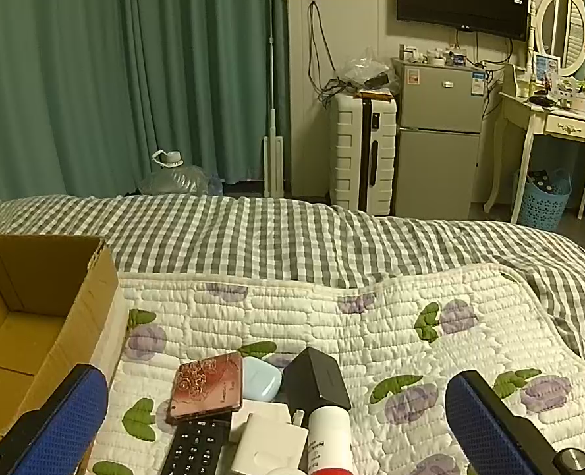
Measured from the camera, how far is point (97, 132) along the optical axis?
1.787m

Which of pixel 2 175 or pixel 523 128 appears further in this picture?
pixel 523 128

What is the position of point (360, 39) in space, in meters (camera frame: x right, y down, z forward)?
(0.349, -1.007, 1.885)

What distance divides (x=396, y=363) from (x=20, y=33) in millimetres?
1607

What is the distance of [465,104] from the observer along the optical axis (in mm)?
1647

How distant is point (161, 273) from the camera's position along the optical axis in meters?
0.455

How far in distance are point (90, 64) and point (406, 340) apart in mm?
1914

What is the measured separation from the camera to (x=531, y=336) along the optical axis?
341 mm

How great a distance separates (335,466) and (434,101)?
1692mm

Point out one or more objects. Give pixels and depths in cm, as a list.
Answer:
- floral quilt (411, 335): 39.5 cm

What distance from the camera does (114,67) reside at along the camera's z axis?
6.270 feet

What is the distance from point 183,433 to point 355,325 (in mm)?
204

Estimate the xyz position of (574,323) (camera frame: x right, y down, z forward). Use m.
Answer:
(0.319, 0.093, 0.371)

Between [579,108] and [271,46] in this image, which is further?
[271,46]

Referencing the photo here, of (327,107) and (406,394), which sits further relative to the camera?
(327,107)

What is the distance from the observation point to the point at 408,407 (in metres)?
0.315

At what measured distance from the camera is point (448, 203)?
73.73 inches

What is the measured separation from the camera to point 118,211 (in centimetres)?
57.9
